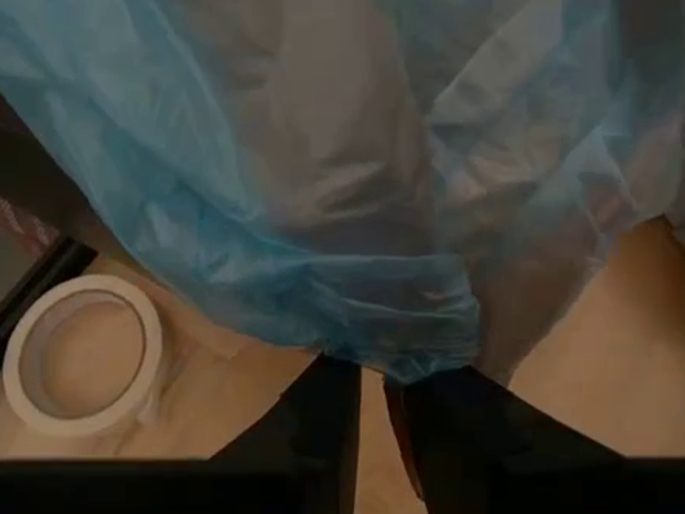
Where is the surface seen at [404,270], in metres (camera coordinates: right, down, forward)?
(0.010, 0.002, 0.079)

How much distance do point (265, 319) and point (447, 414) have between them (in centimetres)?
3.4

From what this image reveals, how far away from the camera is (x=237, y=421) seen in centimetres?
29.9

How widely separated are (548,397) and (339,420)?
265 millimetres

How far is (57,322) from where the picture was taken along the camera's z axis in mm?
326

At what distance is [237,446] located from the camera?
6.1 centimetres

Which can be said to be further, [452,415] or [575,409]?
[575,409]

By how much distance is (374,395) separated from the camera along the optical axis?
30.0 cm

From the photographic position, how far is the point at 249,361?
313mm

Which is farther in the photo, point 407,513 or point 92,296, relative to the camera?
point 92,296

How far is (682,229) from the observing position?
0.308 metres

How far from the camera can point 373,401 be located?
0.979 ft

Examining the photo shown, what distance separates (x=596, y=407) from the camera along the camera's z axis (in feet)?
0.950

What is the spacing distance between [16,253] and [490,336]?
1.403 metres

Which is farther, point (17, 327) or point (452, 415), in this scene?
point (17, 327)

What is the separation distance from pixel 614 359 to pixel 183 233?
29.6 cm

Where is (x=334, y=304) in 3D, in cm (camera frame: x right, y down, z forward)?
(-0.1, 0.8, 8.2)
